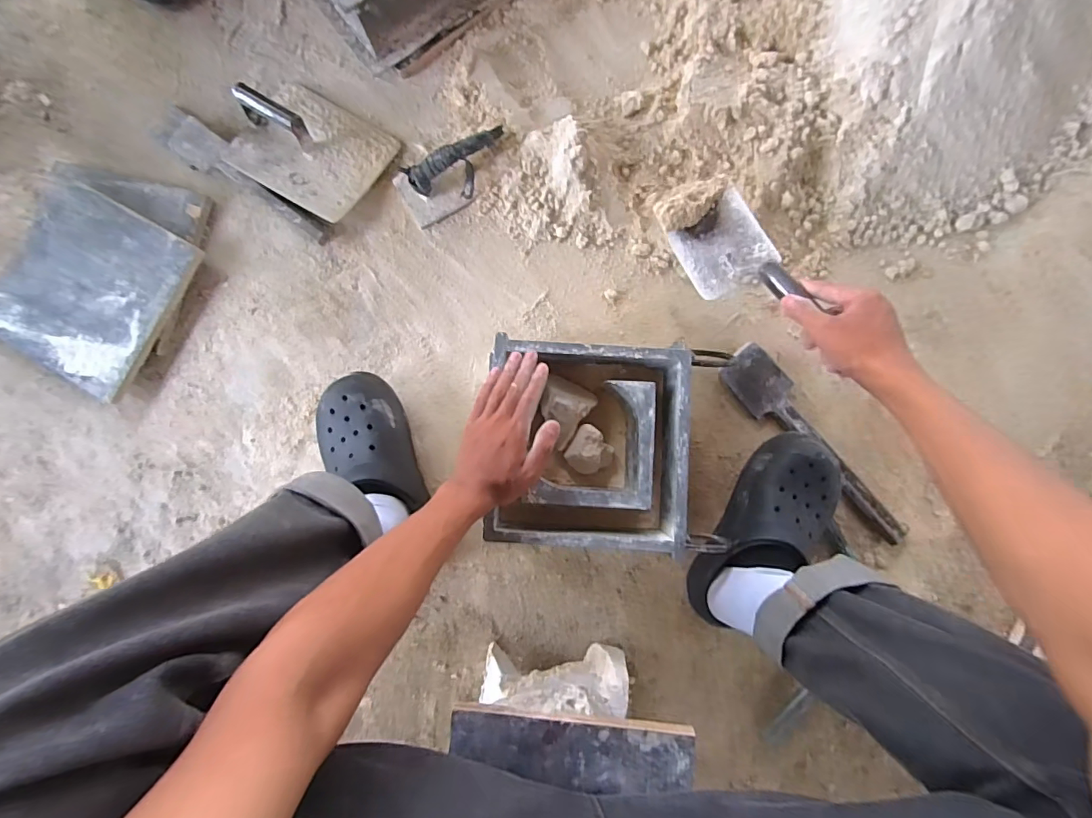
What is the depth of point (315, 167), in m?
0.684
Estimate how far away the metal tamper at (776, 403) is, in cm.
69.0
